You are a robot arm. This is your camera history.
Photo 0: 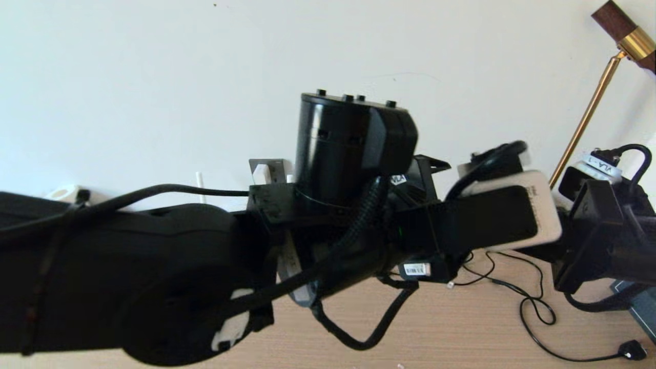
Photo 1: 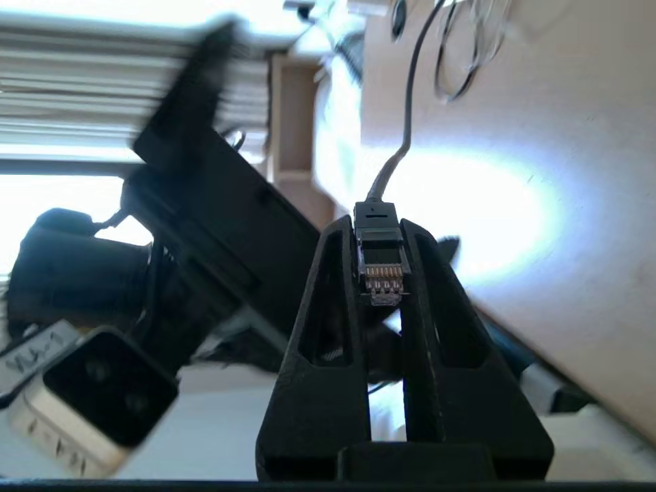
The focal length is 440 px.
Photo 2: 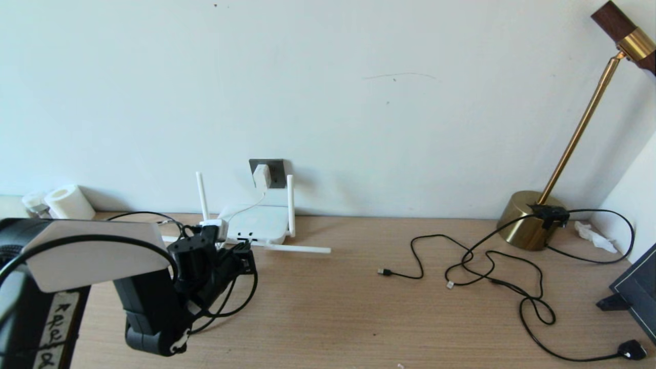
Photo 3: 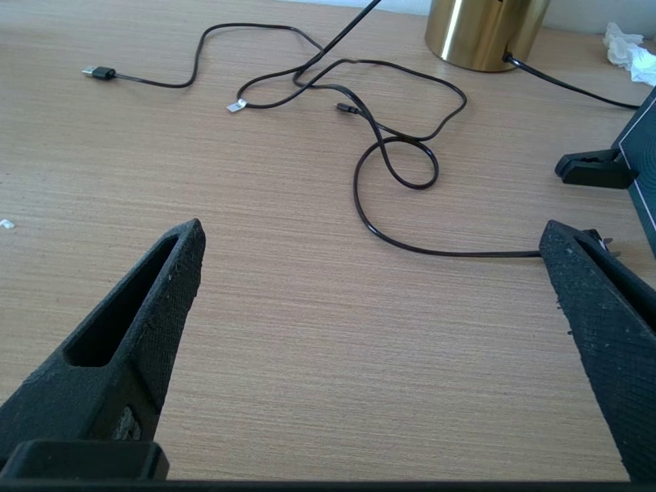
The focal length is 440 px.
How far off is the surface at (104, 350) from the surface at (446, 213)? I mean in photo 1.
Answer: 606 millimetres
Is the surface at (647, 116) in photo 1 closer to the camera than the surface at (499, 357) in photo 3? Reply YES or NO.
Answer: NO
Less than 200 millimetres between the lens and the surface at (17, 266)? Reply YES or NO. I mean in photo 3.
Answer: NO
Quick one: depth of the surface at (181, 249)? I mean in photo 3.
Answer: 102 millimetres
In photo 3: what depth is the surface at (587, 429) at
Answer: 257 millimetres
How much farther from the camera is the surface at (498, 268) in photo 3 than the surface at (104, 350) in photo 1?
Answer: 134 millimetres
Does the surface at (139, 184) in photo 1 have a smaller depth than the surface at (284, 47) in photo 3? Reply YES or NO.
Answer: YES
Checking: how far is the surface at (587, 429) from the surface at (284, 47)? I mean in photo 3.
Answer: 445 millimetres
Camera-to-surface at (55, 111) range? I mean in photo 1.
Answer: 2489 millimetres
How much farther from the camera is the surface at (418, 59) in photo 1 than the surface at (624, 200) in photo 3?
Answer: 426 millimetres
